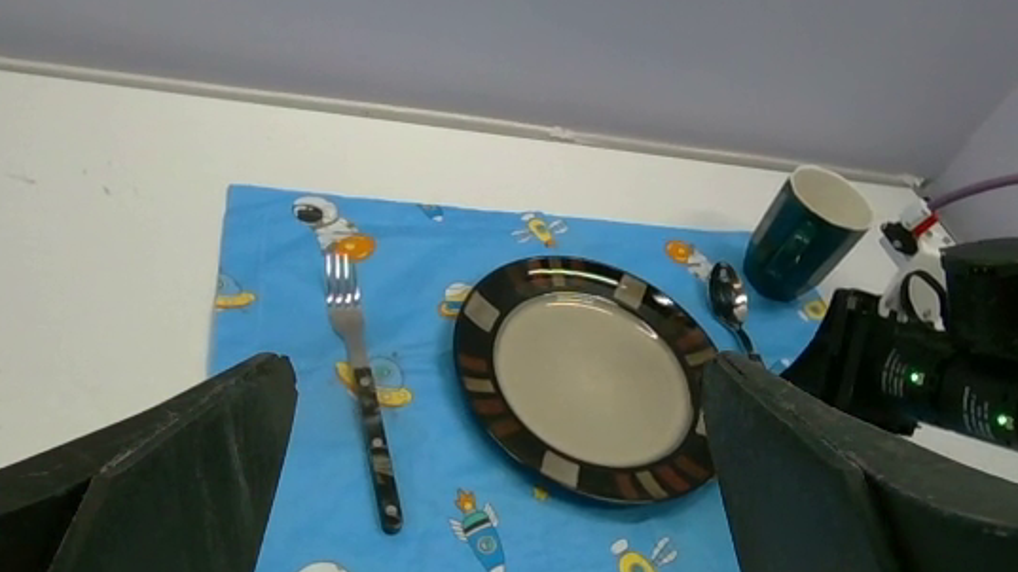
The range from the camera to the dark green mug at pixel column 818, row 214 is 625 millimetres.
A gripper closing on the dark green mug at pixel column 818, row 214 needs an opening of about 80 millimetres.
Taking its longest dimension, the dark green mug at pixel column 818, row 214 measures about 126 millimetres.
Between the placemat at pixel column 565, row 555 and the spoon at pixel column 730, row 300, the nearer to the camera turns out to be the placemat.
A straight line from the plate at pixel column 579, row 360 to the dark green mug at pixel column 818, row 214 would be 243 millimetres long.
